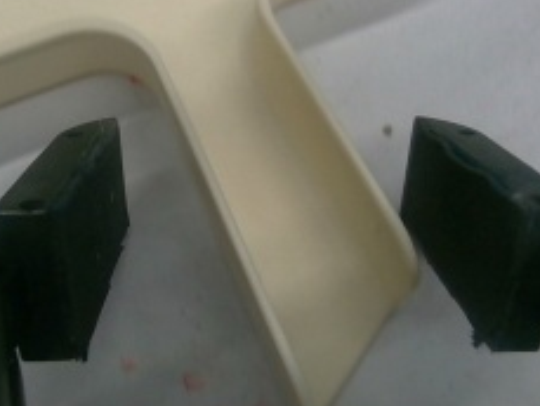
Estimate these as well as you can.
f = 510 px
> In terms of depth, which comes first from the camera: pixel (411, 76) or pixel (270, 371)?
pixel (270, 371)
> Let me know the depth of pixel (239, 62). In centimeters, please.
11.9cm
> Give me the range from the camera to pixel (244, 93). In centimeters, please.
11.7cm
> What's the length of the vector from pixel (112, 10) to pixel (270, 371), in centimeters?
9.1cm
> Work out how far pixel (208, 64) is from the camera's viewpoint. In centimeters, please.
11.8cm
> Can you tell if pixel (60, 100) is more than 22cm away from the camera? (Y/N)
N
